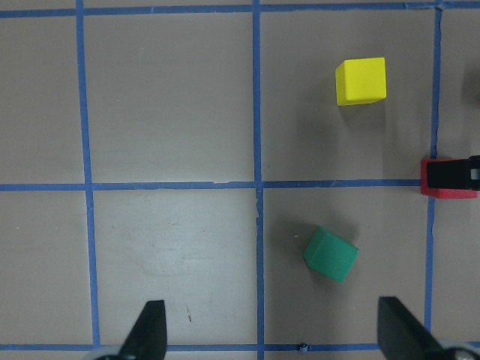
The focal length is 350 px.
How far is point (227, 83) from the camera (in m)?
0.469
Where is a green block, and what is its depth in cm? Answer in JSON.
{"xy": [331, 255], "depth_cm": 43.6}
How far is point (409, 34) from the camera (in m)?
0.462
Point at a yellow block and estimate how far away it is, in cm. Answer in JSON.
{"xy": [361, 78], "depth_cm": 42.0}
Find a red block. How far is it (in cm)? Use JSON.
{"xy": [437, 193], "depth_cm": 43.4}
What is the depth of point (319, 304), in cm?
49.4
